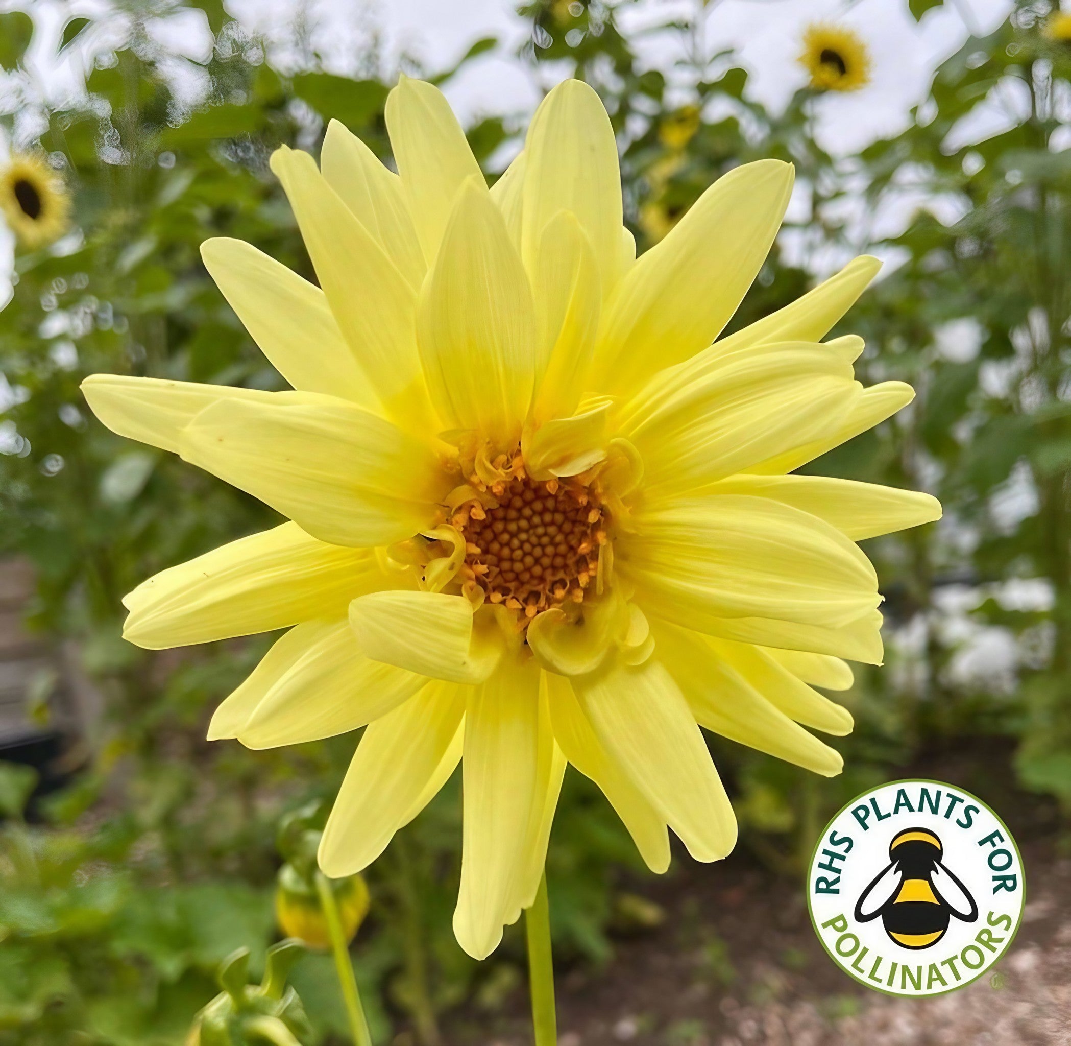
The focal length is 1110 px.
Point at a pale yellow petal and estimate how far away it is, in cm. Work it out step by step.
Position in the image: (499, 802)
Opposite edges: (482, 958), (516, 662)
Size in the image = √((516 - 482)² + (958 - 662)²) = 298 px
Physical size ≈ 4.0 cm
Distance from the camera = focal length × physical size / size in the image = 1110 × 4.0 / 298 = 14.9 cm
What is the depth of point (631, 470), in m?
0.16
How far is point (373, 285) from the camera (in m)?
0.15
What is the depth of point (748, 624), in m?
0.15
